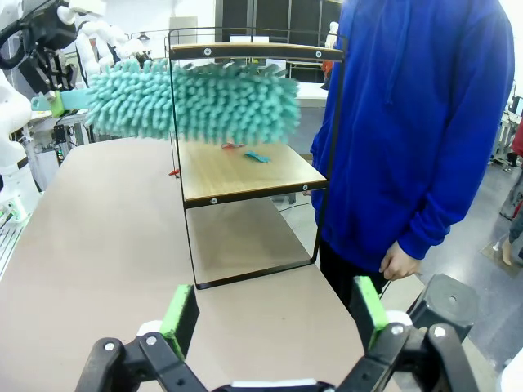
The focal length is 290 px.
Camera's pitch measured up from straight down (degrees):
60
